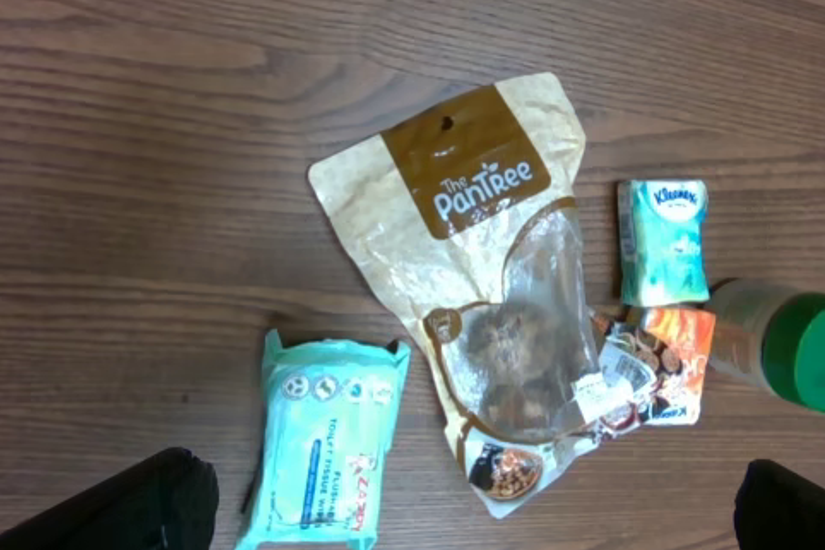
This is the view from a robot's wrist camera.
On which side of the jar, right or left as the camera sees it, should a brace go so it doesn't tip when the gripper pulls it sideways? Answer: left
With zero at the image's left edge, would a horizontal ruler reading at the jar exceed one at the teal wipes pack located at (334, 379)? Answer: yes
